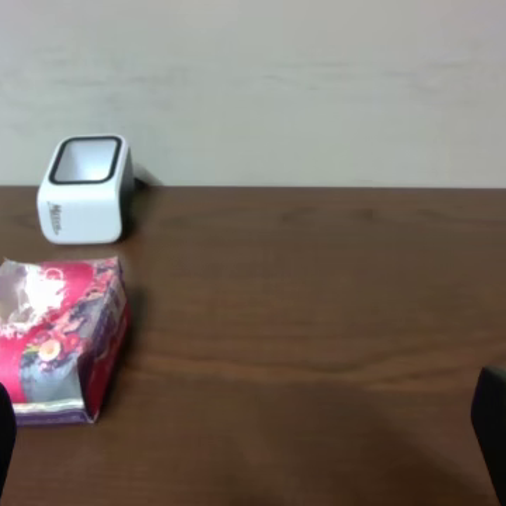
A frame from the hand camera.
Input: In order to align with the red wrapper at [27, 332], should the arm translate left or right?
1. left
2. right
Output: 1
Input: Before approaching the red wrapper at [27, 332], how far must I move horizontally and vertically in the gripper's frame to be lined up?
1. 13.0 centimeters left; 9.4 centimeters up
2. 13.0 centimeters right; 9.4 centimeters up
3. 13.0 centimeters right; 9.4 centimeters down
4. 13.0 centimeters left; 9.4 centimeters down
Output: 4
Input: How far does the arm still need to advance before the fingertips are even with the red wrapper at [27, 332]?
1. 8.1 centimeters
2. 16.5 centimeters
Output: 2
